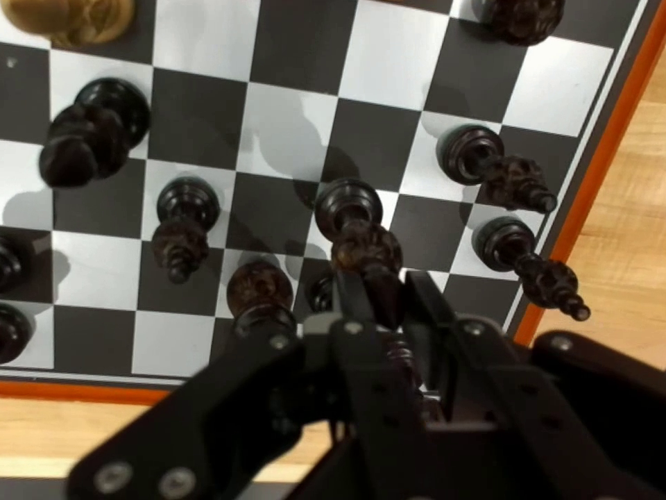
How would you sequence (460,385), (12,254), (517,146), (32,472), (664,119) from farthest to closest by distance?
1. (32,472)
2. (664,119)
3. (517,146)
4. (12,254)
5. (460,385)

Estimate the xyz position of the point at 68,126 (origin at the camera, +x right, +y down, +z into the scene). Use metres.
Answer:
(-0.082, -0.038, 0.152)

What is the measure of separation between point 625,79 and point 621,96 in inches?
0.42

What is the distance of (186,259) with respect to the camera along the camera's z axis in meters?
0.178

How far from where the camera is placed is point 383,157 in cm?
24.0

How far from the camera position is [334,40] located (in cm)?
21.3

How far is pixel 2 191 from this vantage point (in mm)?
213

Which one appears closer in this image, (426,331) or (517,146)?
(426,331)

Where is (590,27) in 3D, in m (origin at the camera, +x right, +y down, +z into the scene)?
(0.112, -0.097, 0.231)

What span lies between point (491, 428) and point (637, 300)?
0.285 m

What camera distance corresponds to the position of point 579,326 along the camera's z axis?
0.333 meters

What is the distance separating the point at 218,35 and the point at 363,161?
0.083 meters

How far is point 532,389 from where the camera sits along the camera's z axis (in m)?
0.099

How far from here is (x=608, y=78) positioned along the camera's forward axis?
243mm

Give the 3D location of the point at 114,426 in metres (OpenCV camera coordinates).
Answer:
(-0.134, 0.108, 0.302)

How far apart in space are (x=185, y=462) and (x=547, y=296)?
0.595ft

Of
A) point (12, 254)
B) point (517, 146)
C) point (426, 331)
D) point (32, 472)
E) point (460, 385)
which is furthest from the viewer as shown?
point (32, 472)

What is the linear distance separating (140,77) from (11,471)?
0.863ft

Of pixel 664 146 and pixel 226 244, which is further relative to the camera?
pixel 664 146

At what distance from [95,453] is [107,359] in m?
0.196

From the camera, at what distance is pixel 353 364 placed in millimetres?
105

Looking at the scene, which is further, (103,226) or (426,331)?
(103,226)

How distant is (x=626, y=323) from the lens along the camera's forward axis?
34.0cm
